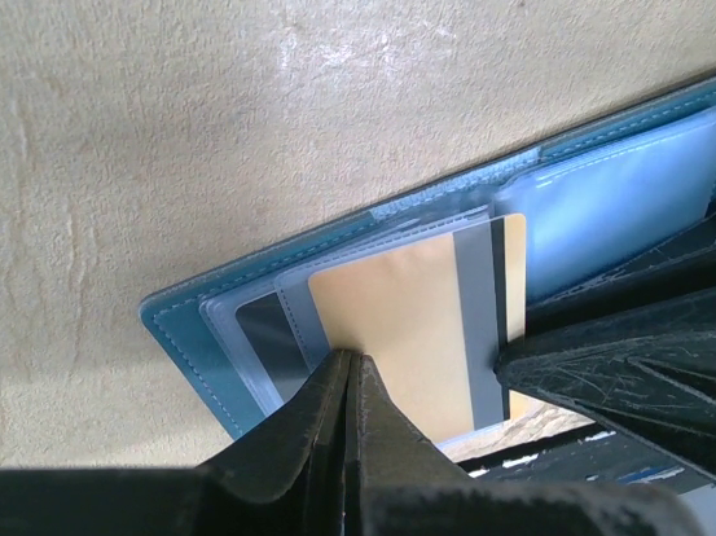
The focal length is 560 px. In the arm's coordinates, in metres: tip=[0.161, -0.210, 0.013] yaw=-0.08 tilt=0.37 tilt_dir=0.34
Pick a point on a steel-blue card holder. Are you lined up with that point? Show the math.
Steel-blue card holder: pixel (460, 192)
Going straight down, the gripper lands at: (338, 337)
Offset right in the image ≈ 0.031 m
Offset up in the image ≈ 0.043 m
Image right, in the arm's axes = (cos(yaw), sin(yaw)) = (cos(-0.08), sin(-0.08)) = (0.997, -0.080)
Image up, in the arm's axes = (-sin(yaw), cos(yaw)) = (0.080, 0.997)
Move = offset right * image right + offset up * image up = 0.031 * (0.997, -0.080) + 0.043 * (0.080, 0.997) = (0.034, 0.040) m
Goal = tip + move = (0.161, -0.210) + (0.034, 0.040) = (0.195, -0.170) m
Distance to move = sqrt(0.034^2 + 0.040^2) = 0.052 m
Lined up (within 0.02 m)? 0.052 >= 0.02, so no
